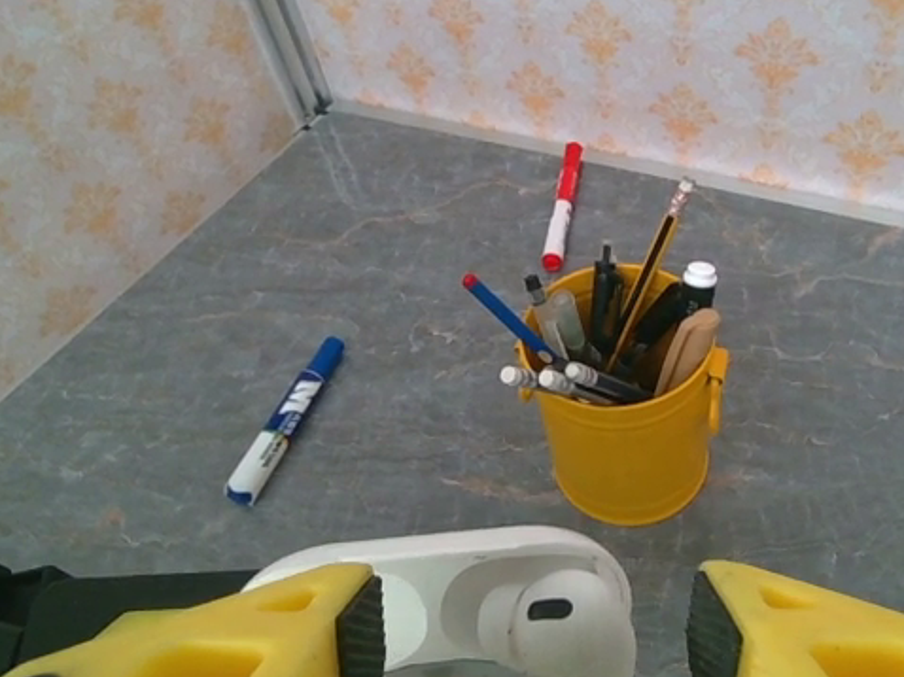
### Seen from the camera, is the motion left or right when the hand shifts sideways from where the blue marker at (271, 445) is to where the white earbud at (556, 626) is?
right

### Which horizontal direction in the camera image points from the blue marker at (271, 445) toward the white earbud at (556, 626): left or right?
right

### Making a collage where they overlap and the real depth order is kept, which of the white earbud at (556, 626) or the blue marker at (271, 445) goes in front?
the white earbud

